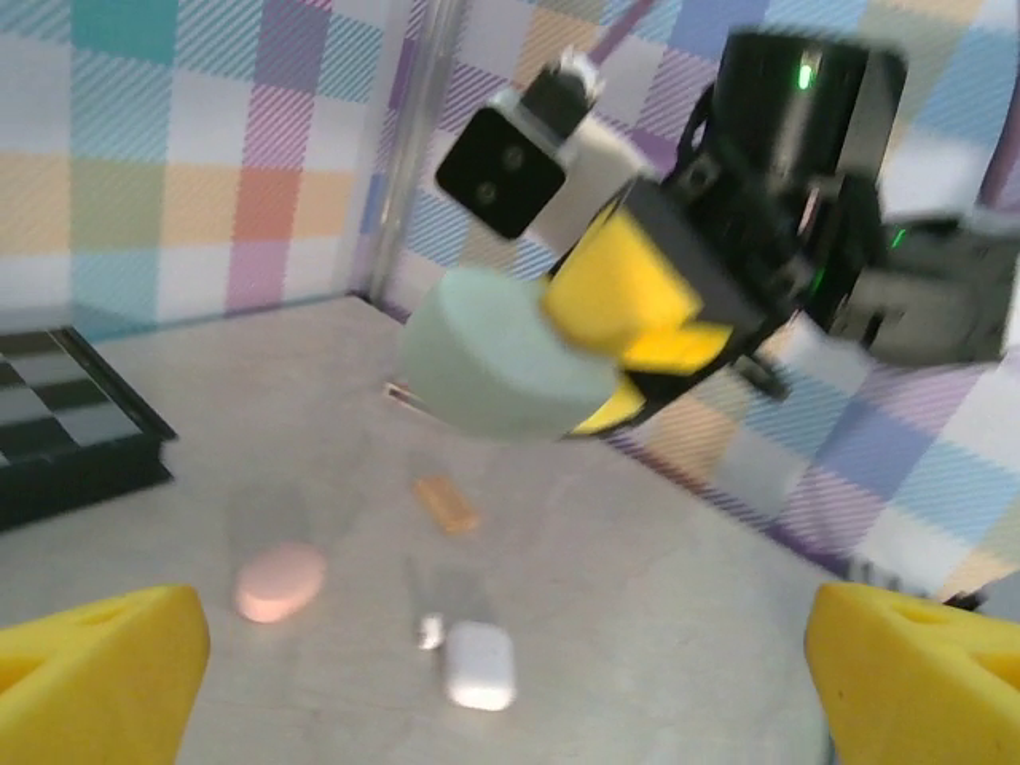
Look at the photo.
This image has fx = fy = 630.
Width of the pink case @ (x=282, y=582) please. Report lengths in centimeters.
6.0 centimeters
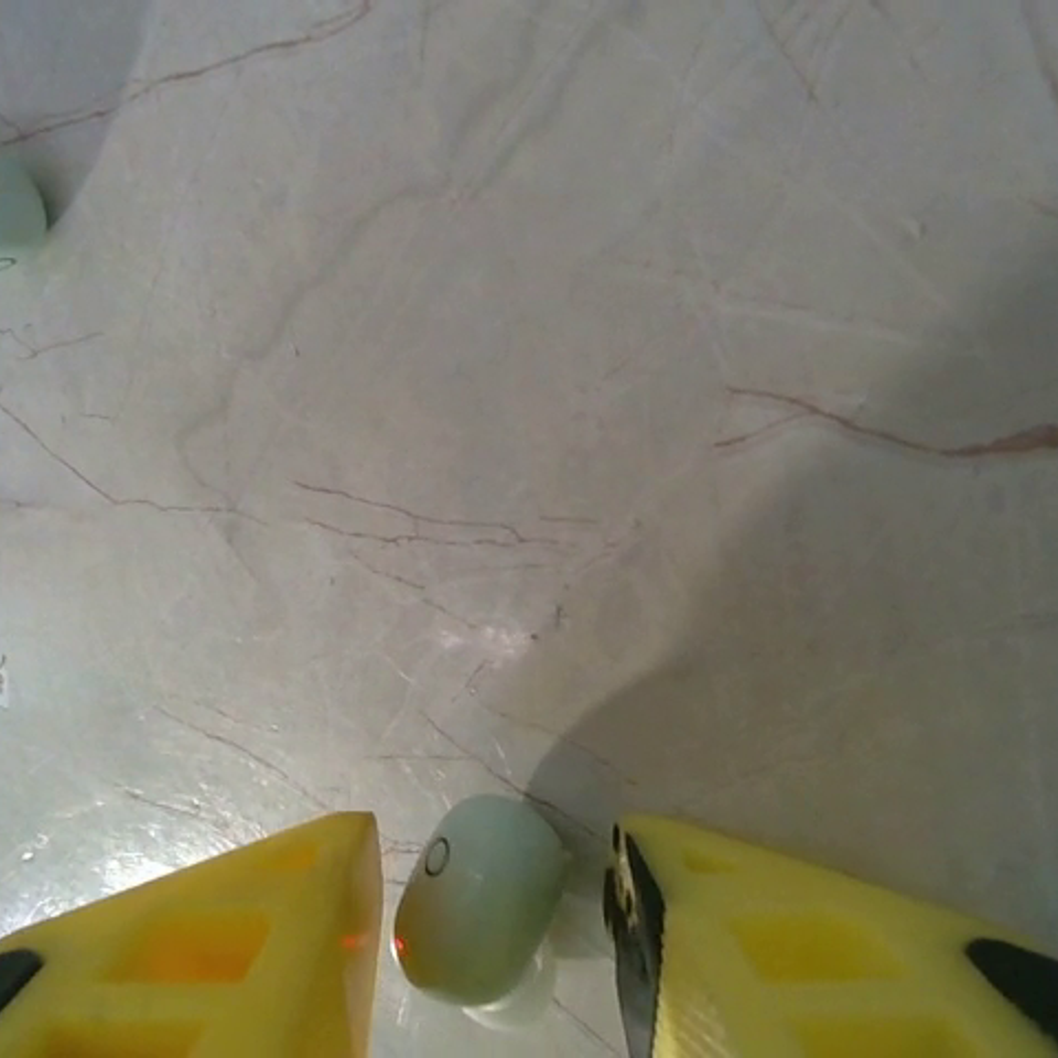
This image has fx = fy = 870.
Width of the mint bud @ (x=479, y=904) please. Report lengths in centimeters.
1.7 centimeters
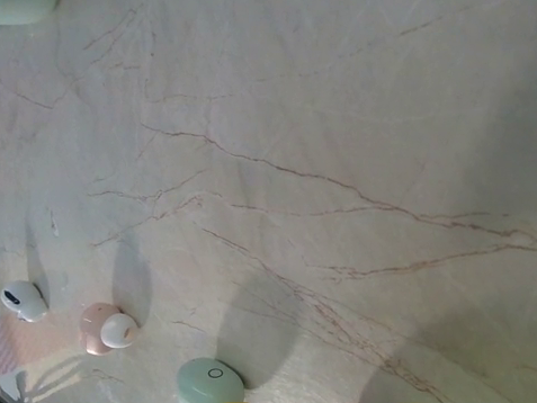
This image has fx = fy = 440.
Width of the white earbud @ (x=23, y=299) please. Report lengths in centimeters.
1.6 centimeters
